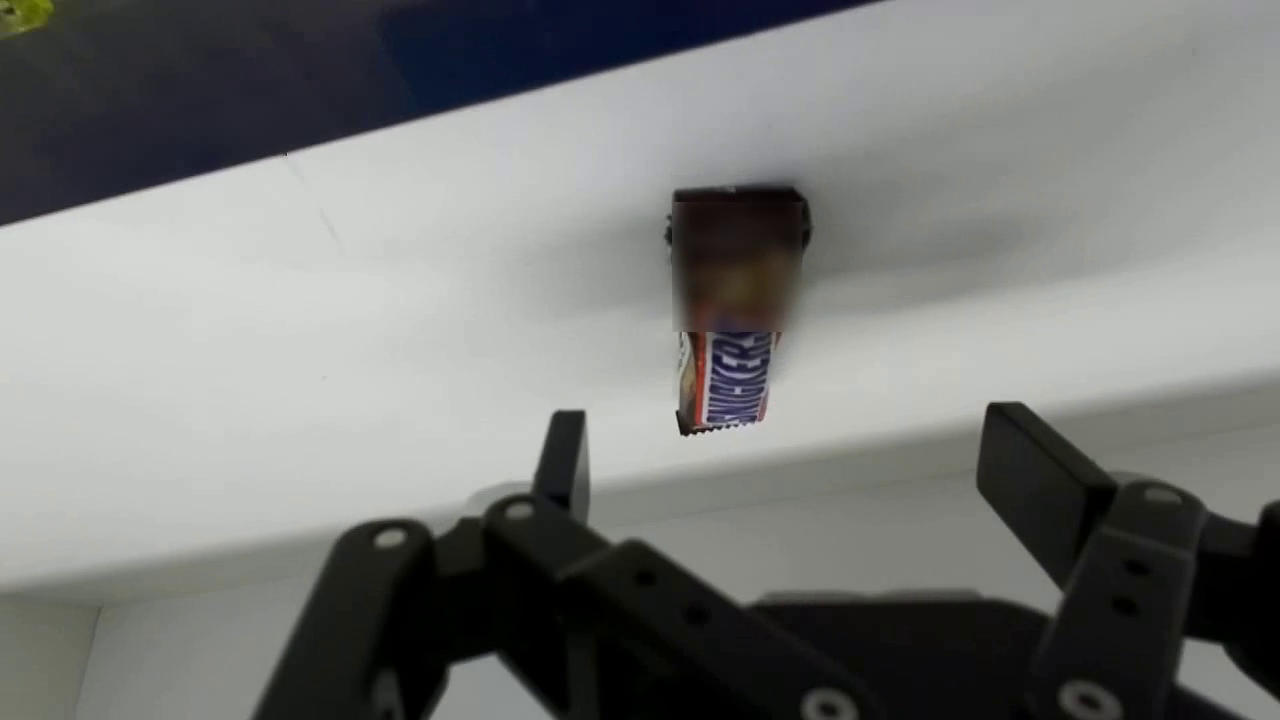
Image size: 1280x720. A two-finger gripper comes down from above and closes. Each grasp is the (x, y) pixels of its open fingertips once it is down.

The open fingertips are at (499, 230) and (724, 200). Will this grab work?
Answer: No

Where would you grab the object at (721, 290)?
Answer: [[640, 311], [802, 300]]

